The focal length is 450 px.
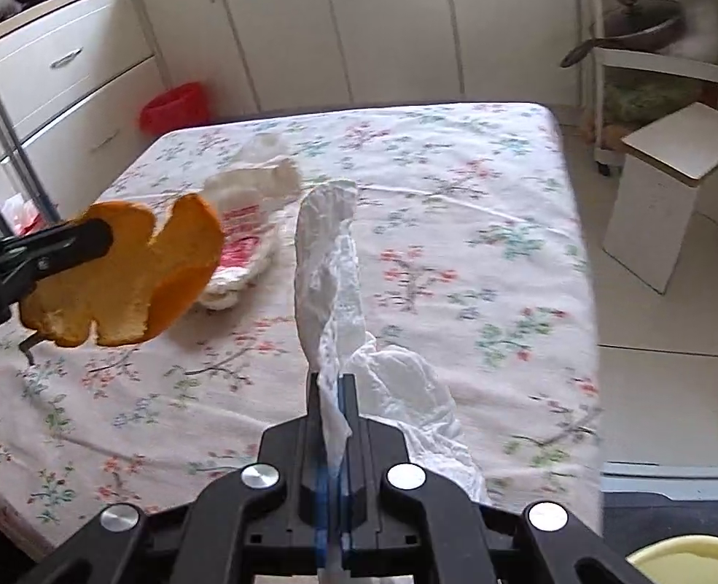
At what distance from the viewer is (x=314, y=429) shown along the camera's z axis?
0.10 m

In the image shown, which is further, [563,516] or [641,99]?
[641,99]

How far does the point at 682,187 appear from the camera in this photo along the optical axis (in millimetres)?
594

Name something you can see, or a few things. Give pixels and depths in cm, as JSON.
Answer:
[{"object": "white stool", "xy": [680, 192], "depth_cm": 60.4}]

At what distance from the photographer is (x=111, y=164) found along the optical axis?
133.8 centimetres

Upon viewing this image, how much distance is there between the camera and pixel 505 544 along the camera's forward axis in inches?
2.74

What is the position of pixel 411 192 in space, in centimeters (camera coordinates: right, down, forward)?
(4.2, -7.9, 35.0)

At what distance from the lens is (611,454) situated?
1.833 feet

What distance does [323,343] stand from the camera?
0.12 meters

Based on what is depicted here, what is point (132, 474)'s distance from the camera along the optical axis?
207 mm

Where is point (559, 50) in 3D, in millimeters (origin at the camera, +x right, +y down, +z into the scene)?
(578, -674, 1043)

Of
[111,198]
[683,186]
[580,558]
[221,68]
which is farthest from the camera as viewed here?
[221,68]

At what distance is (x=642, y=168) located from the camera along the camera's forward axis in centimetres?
66.1

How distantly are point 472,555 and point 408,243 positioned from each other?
0.26 metres

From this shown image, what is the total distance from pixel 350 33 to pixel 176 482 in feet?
4.42

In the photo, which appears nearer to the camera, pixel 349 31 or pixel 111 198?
pixel 111 198

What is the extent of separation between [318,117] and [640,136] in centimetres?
59.5

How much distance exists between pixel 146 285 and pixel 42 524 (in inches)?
6.34
